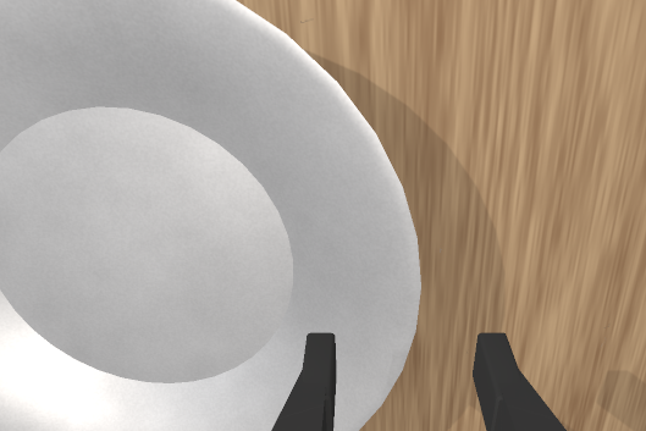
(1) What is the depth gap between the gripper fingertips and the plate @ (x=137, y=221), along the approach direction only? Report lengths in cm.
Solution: 3.1 cm more.
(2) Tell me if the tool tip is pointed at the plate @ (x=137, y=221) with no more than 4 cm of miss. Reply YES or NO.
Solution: NO
